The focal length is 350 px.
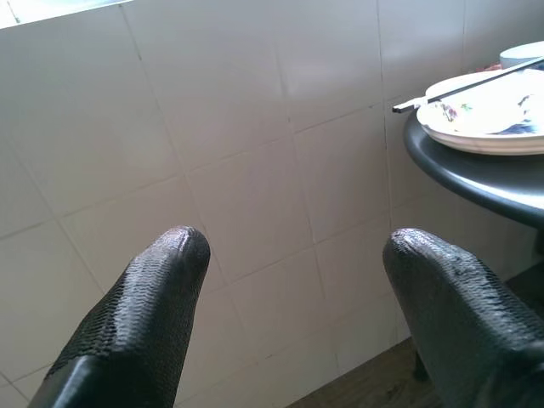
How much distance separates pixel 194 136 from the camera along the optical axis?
1.702 feet

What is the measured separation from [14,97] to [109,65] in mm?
116

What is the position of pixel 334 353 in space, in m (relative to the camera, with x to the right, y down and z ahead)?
(0.160, 0.394, 0.904)

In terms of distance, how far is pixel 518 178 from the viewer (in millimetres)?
333

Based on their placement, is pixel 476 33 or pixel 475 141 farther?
pixel 476 33

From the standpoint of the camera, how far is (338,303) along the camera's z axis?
2.702ft

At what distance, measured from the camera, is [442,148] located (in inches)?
16.54

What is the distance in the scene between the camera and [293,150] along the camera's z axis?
1.951 feet

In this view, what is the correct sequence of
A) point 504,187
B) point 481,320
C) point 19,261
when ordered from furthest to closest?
1. point 19,261
2. point 504,187
3. point 481,320

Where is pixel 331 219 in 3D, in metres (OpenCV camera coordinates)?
(0.118, 0.033, 0.698)

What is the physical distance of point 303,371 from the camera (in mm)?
884

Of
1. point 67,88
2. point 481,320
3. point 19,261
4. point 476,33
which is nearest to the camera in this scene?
point 481,320

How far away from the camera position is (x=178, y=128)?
0.505m

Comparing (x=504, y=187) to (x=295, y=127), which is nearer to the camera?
(x=504, y=187)

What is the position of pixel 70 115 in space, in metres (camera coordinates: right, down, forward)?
(-0.263, -0.114, 0.443)

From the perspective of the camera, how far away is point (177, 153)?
0.519 meters

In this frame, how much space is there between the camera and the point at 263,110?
54.3 centimetres

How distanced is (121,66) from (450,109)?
1.373ft

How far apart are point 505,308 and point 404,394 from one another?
960 millimetres

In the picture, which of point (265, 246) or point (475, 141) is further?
point (265, 246)

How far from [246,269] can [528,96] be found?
0.508m

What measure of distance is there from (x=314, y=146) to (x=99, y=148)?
1.115 ft

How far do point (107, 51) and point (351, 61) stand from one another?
1.201 feet
